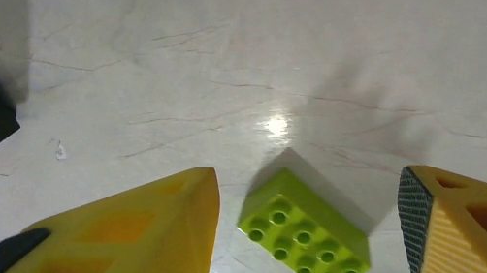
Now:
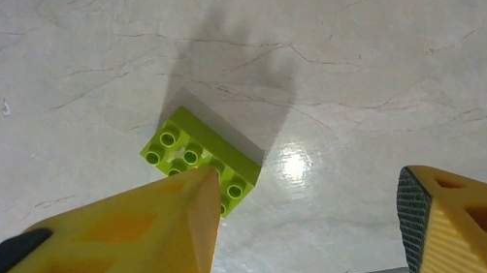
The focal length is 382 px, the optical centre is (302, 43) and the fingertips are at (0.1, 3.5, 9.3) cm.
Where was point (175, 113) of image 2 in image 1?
[275, 175]
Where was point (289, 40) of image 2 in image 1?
[433, 107]
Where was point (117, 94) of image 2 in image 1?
[206, 148]
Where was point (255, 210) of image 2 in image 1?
out of view
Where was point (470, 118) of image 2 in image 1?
out of view
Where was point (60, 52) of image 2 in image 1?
[137, 95]
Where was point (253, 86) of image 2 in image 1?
[377, 153]
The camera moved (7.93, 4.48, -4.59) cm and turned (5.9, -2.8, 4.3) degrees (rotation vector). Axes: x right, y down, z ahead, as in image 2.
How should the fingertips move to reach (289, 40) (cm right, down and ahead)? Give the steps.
Same point in image 1: (433, 107)
Lens distortion: small
Corrected for the turn = (433, 107) rotated by (-5.9, 2.8, -4.3) degrees = (464, 139)
Parallax in x = 464 - 289 = 175 px
Pixels from centre = 464 - 302 = 162 px
Depth = (focal length * move right - pixels from centre * move ahead) / parallax = (382 * 7.93 - 162 * (-4.59)) / 175 = (3029.26 - (-743.58)) / 175 = 3772.84 / 175 = 21.6 cm
Right of the camera = (x - centre x) * depth / focal length = (289 - 302) * 21.6 / 382 = -0.7 cm
Down from the camera = (y - centre y) * depth / focal length = (40 - 43) * 21.6 / 382 = -0.2 cm
Offset = (right, down, depth) - fingertips = (-0.7, -0.2, 21.6) - (0.1, 3.5, 9.3) = (-0.8, -3.7, 12.3) cm
Between the fingers? no
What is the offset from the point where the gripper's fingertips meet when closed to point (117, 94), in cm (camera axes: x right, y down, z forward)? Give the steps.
Same point in image 1: (206, 148)
Lens distortion: small
Corrected for the turn = (206, 148) rotated by (-5.9, 2.8, -4.3) degrees = (232, 197)
Parallax in x = 232 - 117 = 115 px
Pixels from centre = 232 - 302 = -70 px
Depth = (focal length * move right - pixels from centre * move ahead) / parallax = (382 * 7.93 - (-70) * (-4.59)) / 115 = (3029.26 - 321.3) / 115 = 2707.96 / 115 = 23.5 cm
Right of the camera = (x - centre x) * depth / focal length = (117 - 302) * 23.5 / 382 = -11.4 cm
Down from the camera = (y - centre y) * depth / focal length = (94 - 43) * 23.5 / 382 = 3.1 cm
Offset = (right, down, depth) - fingertips = (-11.4, 3.1, 23.5) - (0.1, 3.5, 9.3) = (-11.5, -0.4, 14.2) cm
Between the fingers? no
